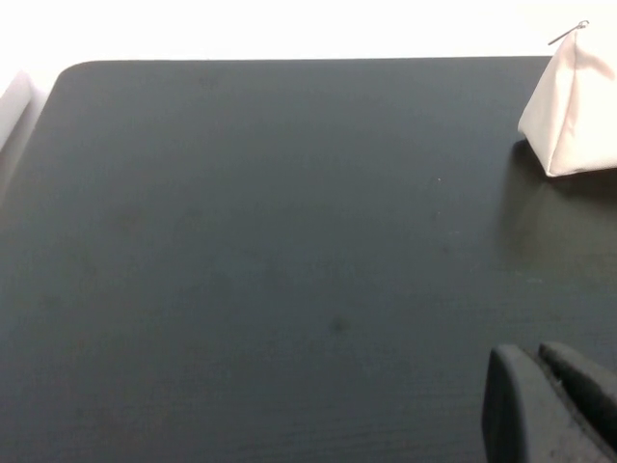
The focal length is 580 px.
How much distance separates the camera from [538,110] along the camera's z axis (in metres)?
0.388

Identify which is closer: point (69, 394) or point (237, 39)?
point (69, 394)

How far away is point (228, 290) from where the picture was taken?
28.6 cm

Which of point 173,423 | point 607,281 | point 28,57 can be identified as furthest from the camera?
point 28,57

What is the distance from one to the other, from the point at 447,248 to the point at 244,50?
0.947 ft

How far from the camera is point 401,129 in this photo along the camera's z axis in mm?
422

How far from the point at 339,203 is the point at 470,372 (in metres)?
0.129

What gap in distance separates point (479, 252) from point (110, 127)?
244 millimetres

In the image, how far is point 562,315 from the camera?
0.299 meters

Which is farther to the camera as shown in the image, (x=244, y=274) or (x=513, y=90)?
(x=513, y=90)

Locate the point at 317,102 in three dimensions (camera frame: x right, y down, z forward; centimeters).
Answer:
(0.9, -10.6, 43.8)

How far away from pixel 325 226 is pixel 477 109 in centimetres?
20.1

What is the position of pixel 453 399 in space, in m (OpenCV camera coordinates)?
(0.064, 0.067, 0.254)

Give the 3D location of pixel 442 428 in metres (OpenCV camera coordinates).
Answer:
(0.056, 0.076, 0.243)

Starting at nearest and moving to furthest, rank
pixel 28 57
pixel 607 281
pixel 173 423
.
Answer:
pixel 173 423 < pixel 607 281 < pixel 28 57

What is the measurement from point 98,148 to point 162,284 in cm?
12.6

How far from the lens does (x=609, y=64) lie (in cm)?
35.4

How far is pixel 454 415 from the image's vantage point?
0.814 ft

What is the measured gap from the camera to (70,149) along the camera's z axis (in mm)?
360

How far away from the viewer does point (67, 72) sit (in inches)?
16.94

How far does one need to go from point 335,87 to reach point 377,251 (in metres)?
0.190

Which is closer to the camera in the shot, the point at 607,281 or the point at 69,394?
the point at 69,394

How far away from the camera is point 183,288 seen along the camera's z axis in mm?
284
